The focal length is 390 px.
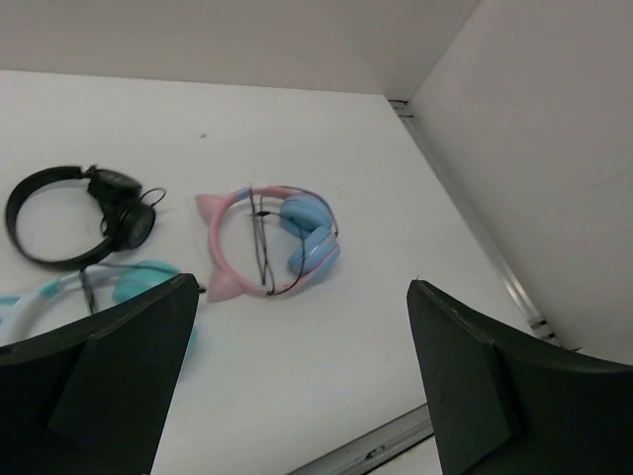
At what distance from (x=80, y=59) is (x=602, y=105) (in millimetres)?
899

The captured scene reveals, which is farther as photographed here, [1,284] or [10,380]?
[1,284]

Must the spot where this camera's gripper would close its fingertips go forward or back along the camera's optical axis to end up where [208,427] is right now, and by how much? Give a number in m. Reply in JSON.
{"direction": "forward", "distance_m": 0.310}

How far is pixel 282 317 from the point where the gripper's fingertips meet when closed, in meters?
0.43

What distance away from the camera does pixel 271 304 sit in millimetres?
575

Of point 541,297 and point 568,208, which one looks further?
point 541,297

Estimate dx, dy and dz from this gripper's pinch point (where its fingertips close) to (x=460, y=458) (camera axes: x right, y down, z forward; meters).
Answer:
(0.041, 0.037, -0.055)

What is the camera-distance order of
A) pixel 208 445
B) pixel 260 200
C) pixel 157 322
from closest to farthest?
pixel 157 322 → pixel 208 445 → pixel 260 200

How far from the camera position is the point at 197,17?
0.65m

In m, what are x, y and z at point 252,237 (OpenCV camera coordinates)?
(-0.102, -0.005, 0.624)

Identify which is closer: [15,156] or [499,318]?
[15,156]

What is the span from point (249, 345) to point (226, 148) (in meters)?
0.36

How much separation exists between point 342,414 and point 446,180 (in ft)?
2.07

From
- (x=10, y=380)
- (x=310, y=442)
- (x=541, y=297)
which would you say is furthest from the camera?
(x=541, y=297)

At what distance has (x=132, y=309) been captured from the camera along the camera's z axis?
10.5cm

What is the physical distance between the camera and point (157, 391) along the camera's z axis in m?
0.11

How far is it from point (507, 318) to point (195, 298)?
2.462 feet

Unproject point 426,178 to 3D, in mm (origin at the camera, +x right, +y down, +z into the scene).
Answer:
(254, -144, 894)

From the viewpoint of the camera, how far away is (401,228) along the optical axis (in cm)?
77.2

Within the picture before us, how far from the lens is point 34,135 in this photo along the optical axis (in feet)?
1.86

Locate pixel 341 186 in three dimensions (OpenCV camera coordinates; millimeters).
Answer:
(50, -107, 767)

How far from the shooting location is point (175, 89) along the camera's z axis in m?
0.73

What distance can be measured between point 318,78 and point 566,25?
487 mm

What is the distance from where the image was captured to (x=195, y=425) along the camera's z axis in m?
0.46

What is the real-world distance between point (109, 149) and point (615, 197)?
857mm

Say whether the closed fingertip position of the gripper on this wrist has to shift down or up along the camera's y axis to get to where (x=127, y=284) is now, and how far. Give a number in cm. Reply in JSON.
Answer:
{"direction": "down", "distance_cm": 3.3}

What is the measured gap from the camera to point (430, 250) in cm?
77.1
